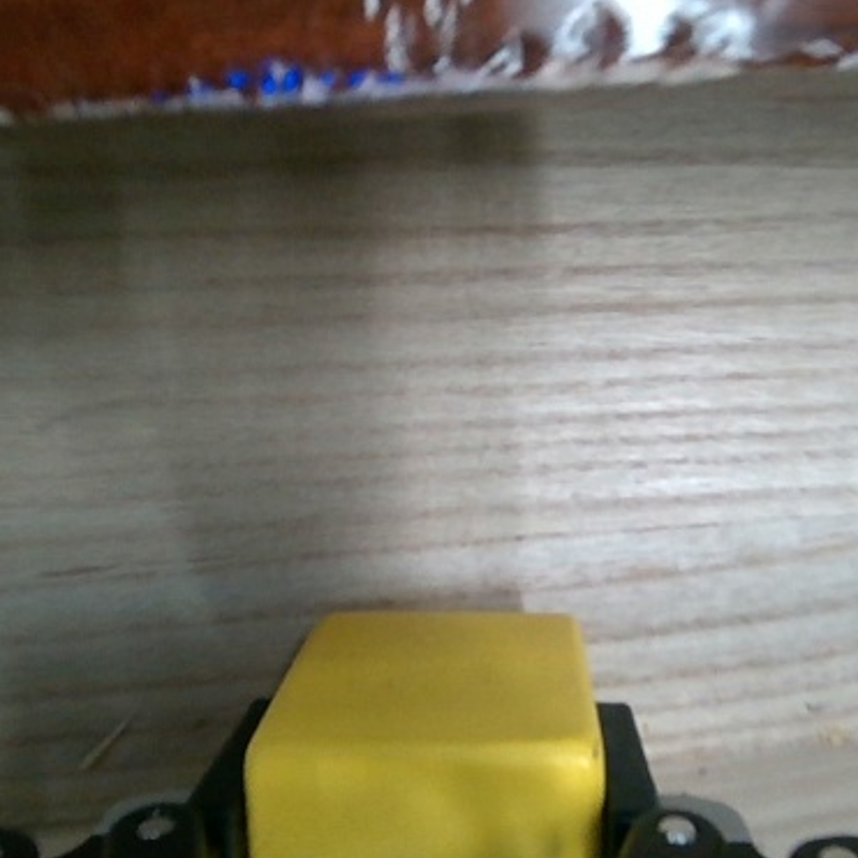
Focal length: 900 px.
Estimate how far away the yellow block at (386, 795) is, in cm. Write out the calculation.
Physical span ≈ 4.7 cm
Edges: (248, 795), (602, 795)
Span in the image = 602 - 248 = 354 px
Distance = focal length · physical span / span in the image = 900 · 4.7 / 354 = 11.9 cm
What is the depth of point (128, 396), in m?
0.18
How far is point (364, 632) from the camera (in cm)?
15.5
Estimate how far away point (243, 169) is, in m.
0.17
